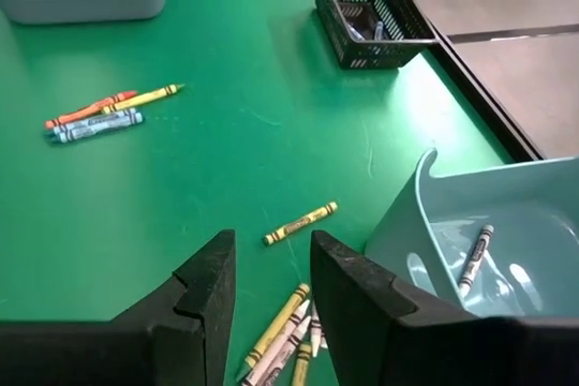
**Say someone nudges the pale teal plastic bin at pixel (529, 197) straight away from the middle of the picture. Would it slide right or left?**
right

**If the camera panned right, would the pale teal plastic bin at pixel (529, 197)'s distance from the centre of the view grow?**
no

**Tapping the black basket at pixel (388, 53) on its left edge sends it which way, away from the centre or toward the centre of the image?**
away from the centre

**Does the black basket at pixel (388, 53) appear somewhere other than left of the photo's centre?**
yes

